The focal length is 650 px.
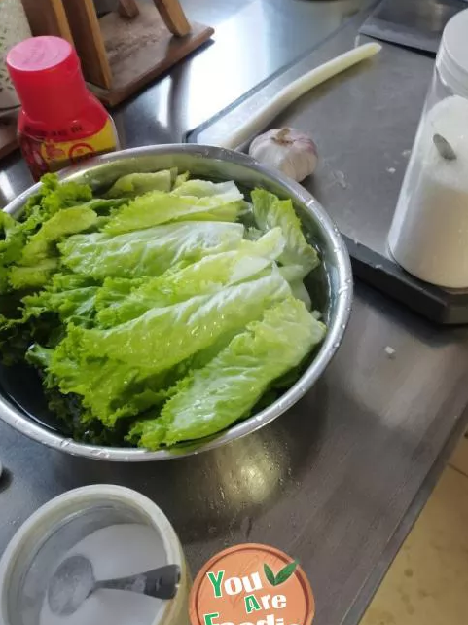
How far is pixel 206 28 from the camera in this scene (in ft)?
3.35

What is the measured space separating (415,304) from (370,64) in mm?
454

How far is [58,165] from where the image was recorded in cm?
70

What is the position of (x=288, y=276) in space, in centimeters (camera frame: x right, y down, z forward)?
(5, -3, 63)

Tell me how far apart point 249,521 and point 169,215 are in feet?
0.99

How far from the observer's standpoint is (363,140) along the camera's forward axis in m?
0.85

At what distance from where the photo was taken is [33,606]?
1.60 ft

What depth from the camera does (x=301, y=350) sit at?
1.82ft

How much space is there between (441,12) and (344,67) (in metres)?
0.24

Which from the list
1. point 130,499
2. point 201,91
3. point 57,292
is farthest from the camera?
point 201,91

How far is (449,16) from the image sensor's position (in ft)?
3.33

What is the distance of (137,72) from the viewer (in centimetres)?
94

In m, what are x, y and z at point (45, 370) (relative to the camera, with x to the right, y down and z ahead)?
(-0.16, 0.05, 0.57)

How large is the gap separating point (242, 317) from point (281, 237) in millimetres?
115

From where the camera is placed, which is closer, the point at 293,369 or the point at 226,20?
the point at 293,369

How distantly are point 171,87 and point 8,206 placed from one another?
0.40 meters

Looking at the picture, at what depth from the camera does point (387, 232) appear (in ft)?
2.43

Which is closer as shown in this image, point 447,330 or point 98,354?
point 98,354

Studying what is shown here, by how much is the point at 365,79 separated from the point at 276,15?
255 millimetres

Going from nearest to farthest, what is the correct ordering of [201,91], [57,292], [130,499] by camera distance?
1. [130,499]
2. [57,292]
3. [201,91]

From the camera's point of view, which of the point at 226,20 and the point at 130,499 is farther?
the point at 226,20

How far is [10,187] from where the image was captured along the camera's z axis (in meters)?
0.84

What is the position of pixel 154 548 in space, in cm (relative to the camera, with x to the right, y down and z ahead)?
(-6, 18, 50)
